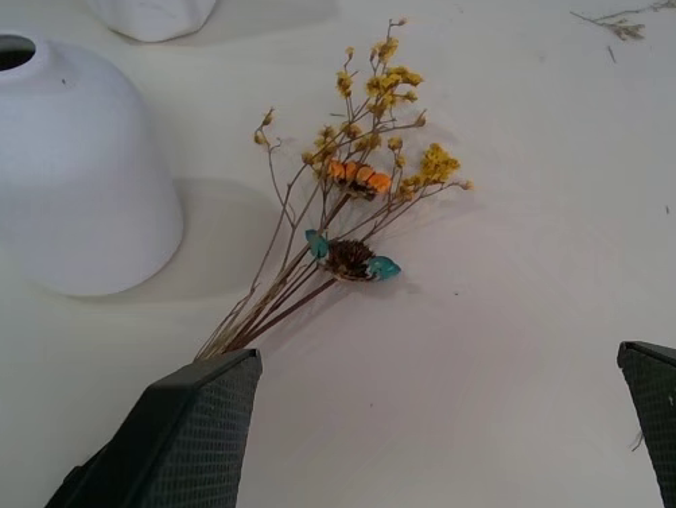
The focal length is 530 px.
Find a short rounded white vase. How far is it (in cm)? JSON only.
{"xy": [78, 200], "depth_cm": 18.4}
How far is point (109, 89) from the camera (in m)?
0.188
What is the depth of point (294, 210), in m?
0.286
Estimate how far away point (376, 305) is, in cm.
27.1
